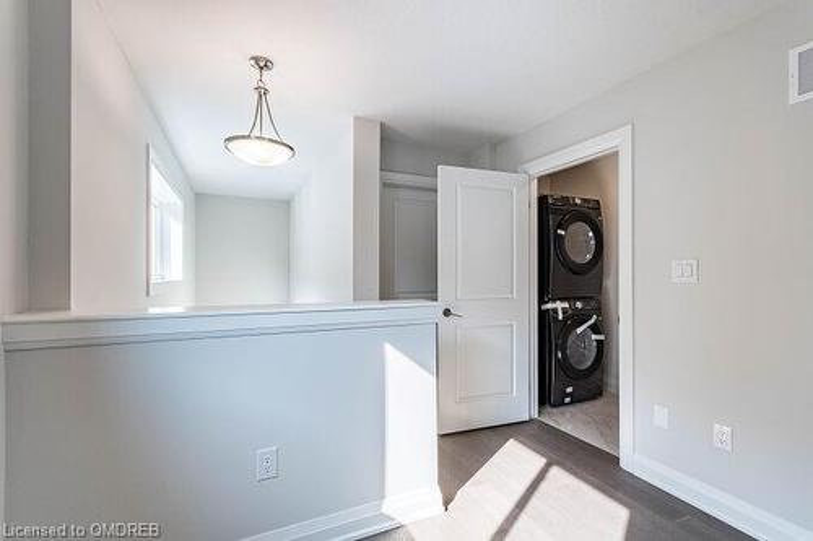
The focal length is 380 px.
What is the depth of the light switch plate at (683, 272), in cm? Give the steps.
Endpoints: (670, 271), (699, 271)
Physical span ~ 15.0 cm
Apparent span = 699 - 670 = 29 px
Distance = focal length * physical span / apparent span = 380 * 15.0 / 29 = 196.6 cm
